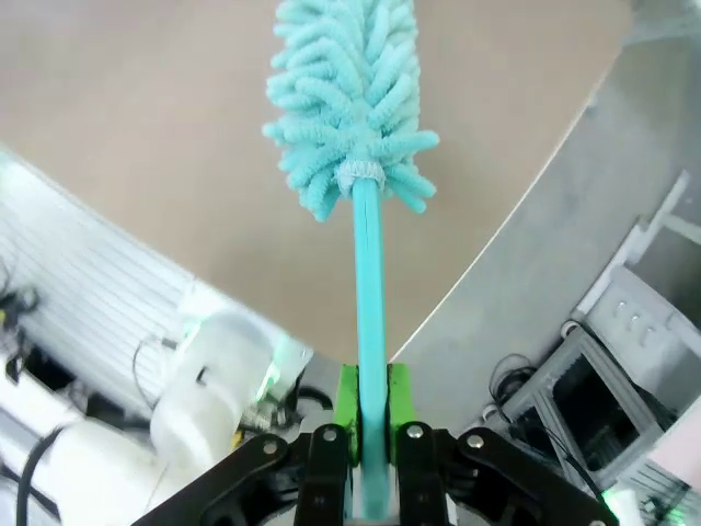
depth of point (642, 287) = 114 cm
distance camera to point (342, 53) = 13 cm
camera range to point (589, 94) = 36 cm
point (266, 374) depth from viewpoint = 63 cm
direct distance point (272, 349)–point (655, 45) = 167 cm
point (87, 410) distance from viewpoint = 73 cm
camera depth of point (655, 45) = 98 cm
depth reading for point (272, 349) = 65 cm
